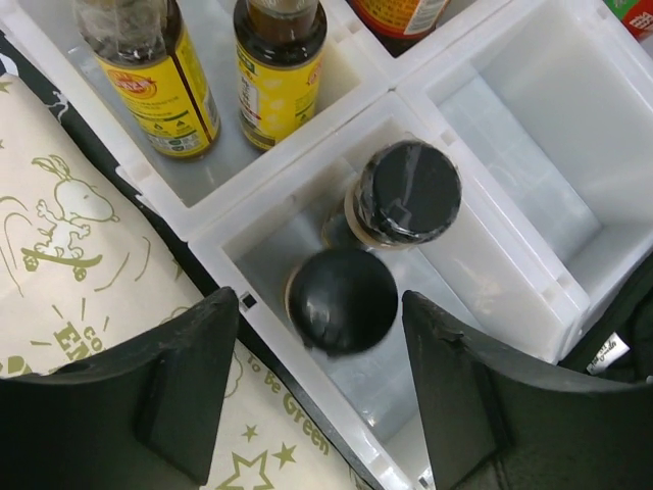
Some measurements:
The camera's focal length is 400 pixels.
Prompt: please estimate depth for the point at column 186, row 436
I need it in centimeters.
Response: I'd say 9.3 centimeters.

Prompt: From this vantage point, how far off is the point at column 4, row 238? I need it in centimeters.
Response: Close to 20.2 centimeters.

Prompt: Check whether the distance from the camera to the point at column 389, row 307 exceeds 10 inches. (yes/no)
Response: No.

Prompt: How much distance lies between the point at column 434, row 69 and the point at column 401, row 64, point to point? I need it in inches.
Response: They're about 0.7 inches apart.

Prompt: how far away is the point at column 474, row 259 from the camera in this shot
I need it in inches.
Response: Around 8.4 inches.

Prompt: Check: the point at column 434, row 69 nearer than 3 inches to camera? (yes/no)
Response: No.

